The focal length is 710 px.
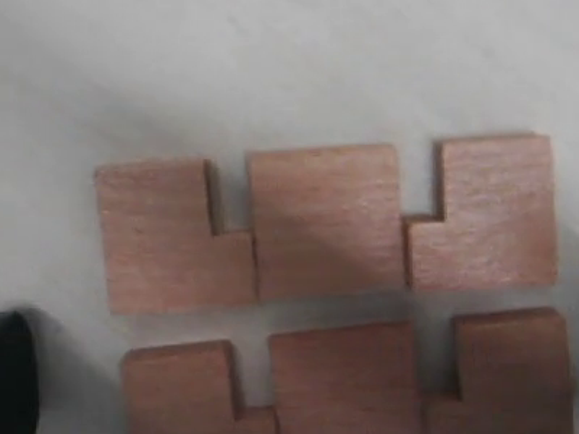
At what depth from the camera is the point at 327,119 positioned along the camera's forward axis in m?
0.12

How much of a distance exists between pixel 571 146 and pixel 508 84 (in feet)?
0.05

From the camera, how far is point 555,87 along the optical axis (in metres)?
0.12

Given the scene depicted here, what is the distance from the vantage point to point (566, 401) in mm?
122

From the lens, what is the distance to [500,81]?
121 mm

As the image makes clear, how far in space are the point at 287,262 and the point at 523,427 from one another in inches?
1.92

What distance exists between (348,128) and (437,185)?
18 mm

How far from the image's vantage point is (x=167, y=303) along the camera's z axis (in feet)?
0.39

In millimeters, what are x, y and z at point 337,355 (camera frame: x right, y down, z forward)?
(8, 24, 123)

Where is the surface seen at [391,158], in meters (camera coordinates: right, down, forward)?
(0.017, -0.010, 0.118)

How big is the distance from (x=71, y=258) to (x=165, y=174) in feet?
0.08

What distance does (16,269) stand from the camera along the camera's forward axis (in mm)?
125

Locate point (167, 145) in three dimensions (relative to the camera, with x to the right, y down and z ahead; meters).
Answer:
(-0.021, -0.012, 0.122)

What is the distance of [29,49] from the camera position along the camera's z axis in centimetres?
12.0

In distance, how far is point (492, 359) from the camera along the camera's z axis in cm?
12.1

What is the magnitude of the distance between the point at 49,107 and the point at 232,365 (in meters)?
0.05

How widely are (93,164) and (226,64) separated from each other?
0.03 meters

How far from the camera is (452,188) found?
0.382 ft
